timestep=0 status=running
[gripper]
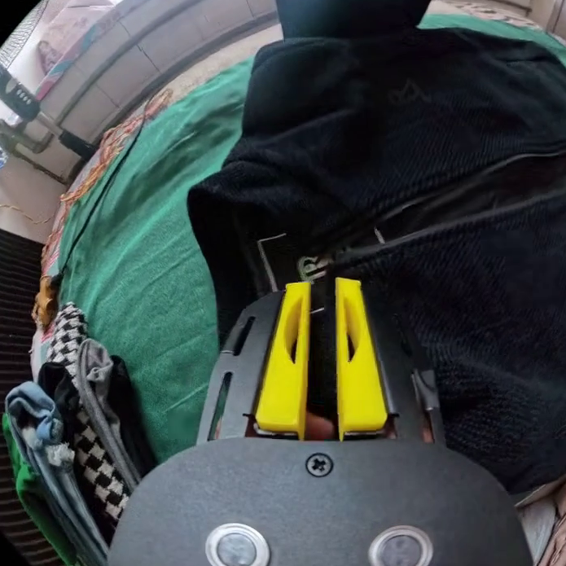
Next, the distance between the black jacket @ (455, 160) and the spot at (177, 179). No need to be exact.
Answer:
about 42 centimetres
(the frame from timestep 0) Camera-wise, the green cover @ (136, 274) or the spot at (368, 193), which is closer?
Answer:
the spot at (368, 193)
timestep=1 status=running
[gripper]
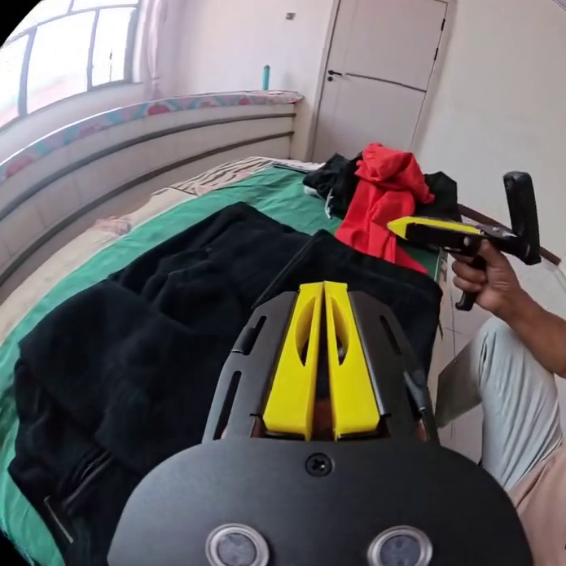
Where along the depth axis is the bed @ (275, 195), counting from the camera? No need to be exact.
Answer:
about 93 centimetres
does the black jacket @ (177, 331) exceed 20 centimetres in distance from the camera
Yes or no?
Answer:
yes
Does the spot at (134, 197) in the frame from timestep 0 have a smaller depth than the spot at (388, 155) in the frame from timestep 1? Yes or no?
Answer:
yes
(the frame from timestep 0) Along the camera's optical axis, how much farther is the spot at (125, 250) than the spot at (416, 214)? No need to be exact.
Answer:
about 18 centimetres
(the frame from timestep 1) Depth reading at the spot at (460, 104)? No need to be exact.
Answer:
about 140 centimetres
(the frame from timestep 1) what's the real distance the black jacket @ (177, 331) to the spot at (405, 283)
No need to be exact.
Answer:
about 51 centimetres
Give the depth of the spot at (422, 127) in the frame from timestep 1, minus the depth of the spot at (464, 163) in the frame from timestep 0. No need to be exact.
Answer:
162 centimetres
